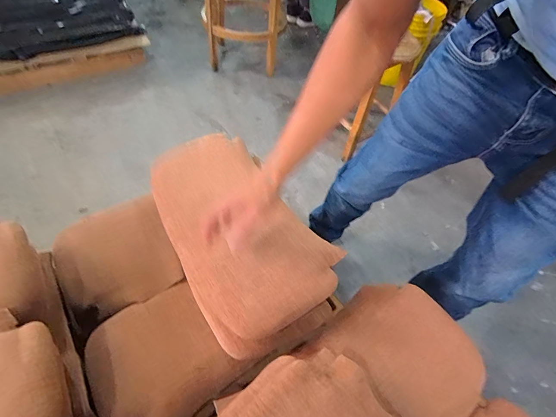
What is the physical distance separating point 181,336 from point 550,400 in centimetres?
103.9

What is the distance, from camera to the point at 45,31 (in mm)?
1384

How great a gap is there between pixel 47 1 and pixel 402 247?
179.3cm

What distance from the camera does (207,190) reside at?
0.614 m

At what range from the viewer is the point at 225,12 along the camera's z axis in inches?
71.86

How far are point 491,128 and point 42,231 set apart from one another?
1.281m

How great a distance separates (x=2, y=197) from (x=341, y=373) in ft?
4.034

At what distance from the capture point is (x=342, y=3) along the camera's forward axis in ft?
5.627

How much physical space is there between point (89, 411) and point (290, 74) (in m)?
1.656

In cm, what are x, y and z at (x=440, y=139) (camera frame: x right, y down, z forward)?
(27.1, -11.5, 51.8)

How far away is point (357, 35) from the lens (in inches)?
13.96

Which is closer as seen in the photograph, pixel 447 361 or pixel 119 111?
pixel 447 361

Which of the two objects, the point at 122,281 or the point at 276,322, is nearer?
the point at 276,322

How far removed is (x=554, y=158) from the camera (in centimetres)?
44.3

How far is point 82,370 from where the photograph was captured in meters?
0.504

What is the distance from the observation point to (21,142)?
125.4cm

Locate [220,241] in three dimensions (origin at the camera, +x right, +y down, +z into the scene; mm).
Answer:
(-98, 56, 530)

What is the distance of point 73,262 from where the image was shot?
61.4 cm

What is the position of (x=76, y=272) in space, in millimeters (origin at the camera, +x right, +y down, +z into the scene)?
(-392, 124, 605)

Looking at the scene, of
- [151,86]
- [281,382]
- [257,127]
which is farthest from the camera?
[151,86]

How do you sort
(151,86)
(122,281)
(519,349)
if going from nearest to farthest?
(122,281) → (519,349) → (151,86)

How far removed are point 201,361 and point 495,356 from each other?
904 millimetres

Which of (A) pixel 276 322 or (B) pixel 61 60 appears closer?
(A) pixel 276 322
